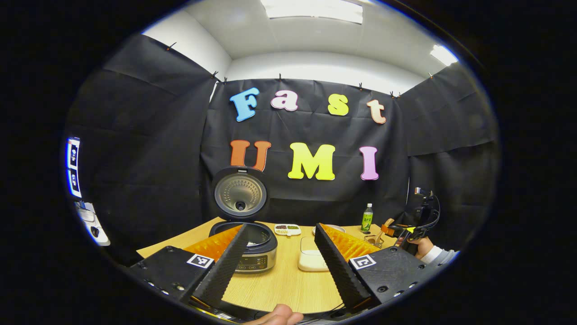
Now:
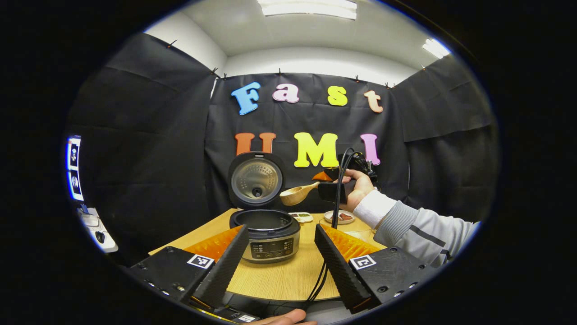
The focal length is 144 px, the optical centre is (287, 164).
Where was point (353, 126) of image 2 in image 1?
[353, 138]
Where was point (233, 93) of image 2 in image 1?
[232, 98]
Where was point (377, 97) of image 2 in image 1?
[381, 107]
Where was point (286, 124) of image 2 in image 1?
[282, 133]
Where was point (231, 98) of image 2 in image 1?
[230, 103]
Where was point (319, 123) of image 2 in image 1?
[317, 134]
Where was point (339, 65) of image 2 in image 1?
[343, 72]
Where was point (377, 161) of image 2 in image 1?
[375, 176]
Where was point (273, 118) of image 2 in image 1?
[269, 126]
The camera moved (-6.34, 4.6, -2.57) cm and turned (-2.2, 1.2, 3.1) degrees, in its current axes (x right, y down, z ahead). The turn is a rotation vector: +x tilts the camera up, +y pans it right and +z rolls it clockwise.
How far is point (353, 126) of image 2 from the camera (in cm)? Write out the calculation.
Match in image 1: (353, 138)
Lens distortion: too large to triangulate
Depth by eye ≈ 103.1 cm
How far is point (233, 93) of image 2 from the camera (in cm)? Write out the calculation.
Match in image 1: (232, 98)
Lens distortion: too large to triangulate
Depth by eye ≈ 107.4 cm
